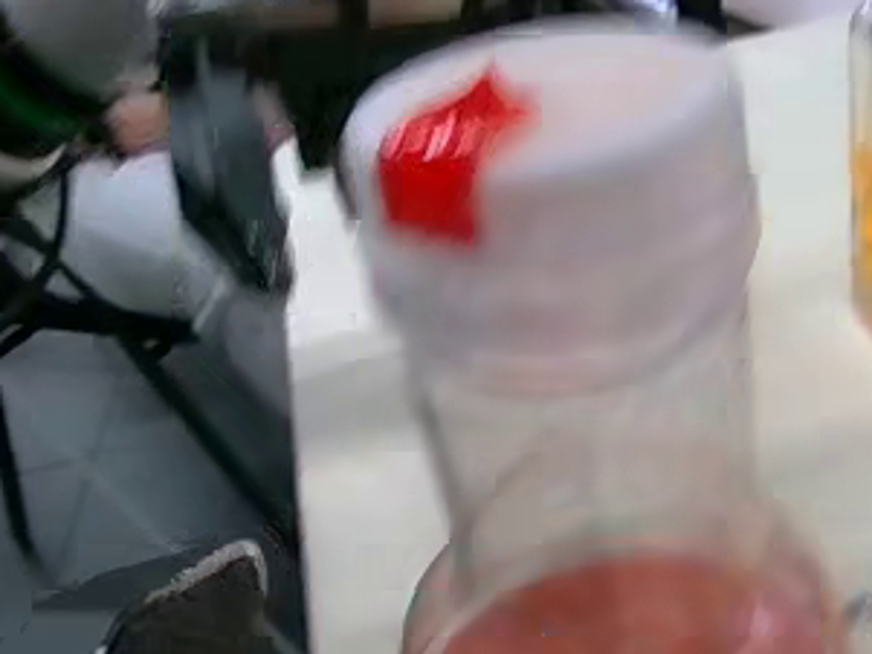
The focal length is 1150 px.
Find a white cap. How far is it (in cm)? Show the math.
Location: (604, 238)
Edge pixels: (363, 254), (746, 162)
Apparent size = sqrt((746 - 363)**2 + (254 - 162)**2) = 394 px
Actual size ~ 3.4 cm
Distance = focal length * actual size / apparent size = 1150 * 3.4 / 394 = 9.9 cm
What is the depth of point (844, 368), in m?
0.410
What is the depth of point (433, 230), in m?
0.093
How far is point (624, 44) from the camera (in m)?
0.103
